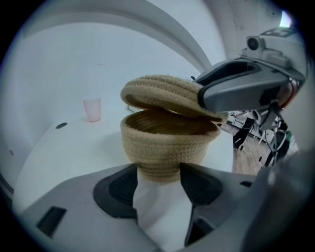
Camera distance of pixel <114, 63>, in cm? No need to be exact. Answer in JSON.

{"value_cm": 32}

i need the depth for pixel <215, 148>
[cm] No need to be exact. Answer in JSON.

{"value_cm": 20}

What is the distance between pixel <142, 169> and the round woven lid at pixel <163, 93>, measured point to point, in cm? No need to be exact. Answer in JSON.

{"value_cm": 11}

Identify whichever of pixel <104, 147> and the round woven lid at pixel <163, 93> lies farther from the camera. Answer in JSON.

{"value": "pixel <104, 147>"}

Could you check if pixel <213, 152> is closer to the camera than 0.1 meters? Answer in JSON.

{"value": false}

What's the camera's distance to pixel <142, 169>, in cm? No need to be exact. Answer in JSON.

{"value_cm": 11}

